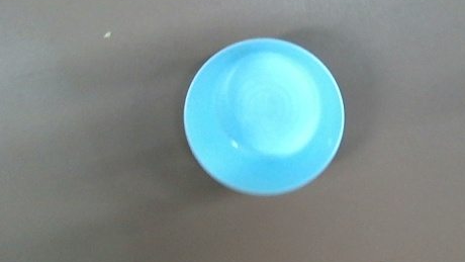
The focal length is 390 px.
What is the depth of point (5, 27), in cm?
32.0
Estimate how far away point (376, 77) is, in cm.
32.8
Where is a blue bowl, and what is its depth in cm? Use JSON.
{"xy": [264, 115], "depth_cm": 33.9}
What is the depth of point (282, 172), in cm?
33.1
